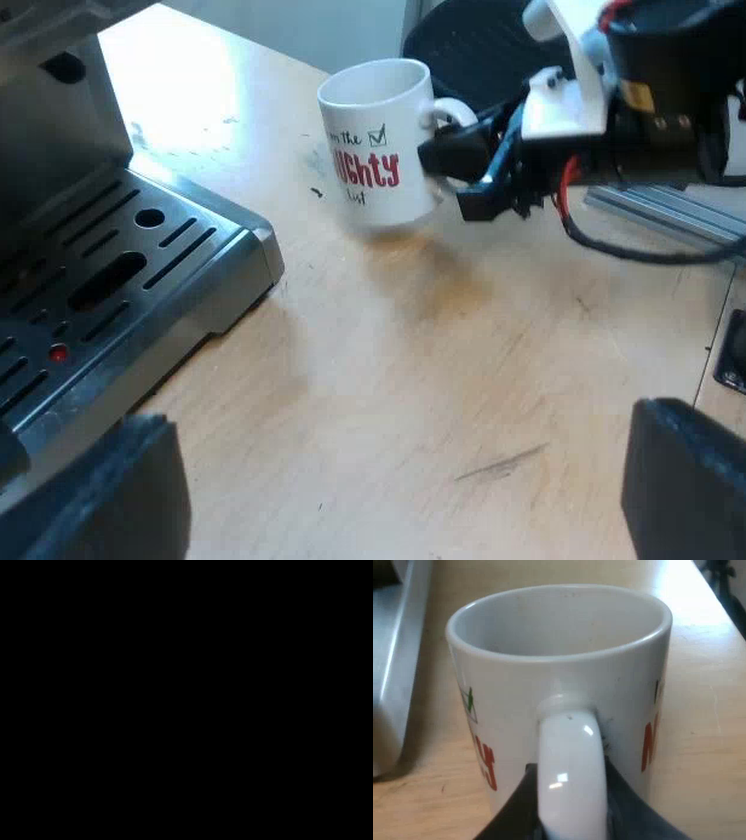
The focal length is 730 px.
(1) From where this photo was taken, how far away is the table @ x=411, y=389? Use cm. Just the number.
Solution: 47.8
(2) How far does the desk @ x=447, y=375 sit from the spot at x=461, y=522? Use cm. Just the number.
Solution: 10.3
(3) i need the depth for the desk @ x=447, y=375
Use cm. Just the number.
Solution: 48.8
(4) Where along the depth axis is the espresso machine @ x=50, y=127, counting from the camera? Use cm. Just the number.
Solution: 45.2
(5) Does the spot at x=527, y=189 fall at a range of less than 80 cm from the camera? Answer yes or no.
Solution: yes
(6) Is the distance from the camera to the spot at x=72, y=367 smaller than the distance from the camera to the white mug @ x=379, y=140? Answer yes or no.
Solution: yes
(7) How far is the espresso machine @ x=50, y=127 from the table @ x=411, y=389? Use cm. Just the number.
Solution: 27.5
